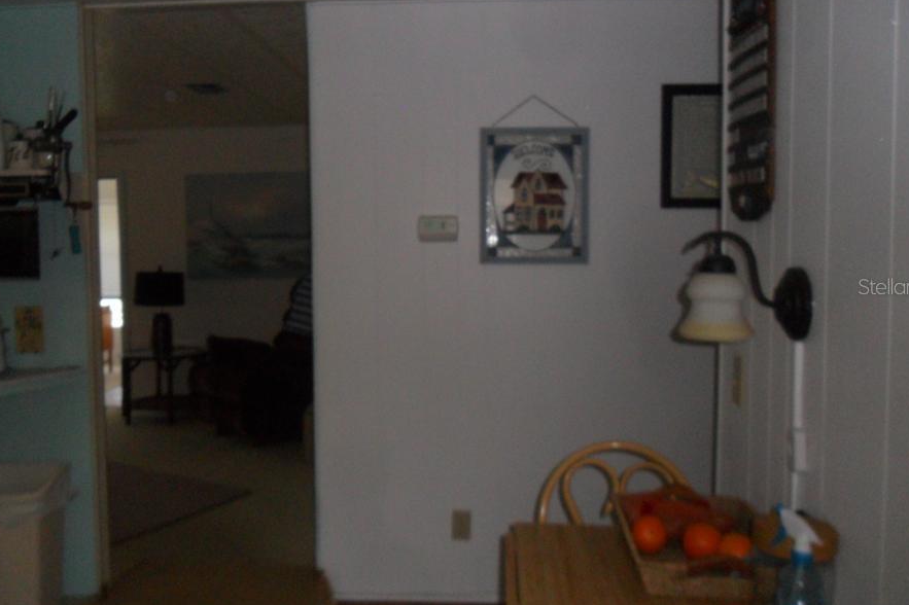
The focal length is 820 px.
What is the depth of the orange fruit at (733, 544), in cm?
161.6
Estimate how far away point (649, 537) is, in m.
1.651
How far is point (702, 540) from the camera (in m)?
1.575
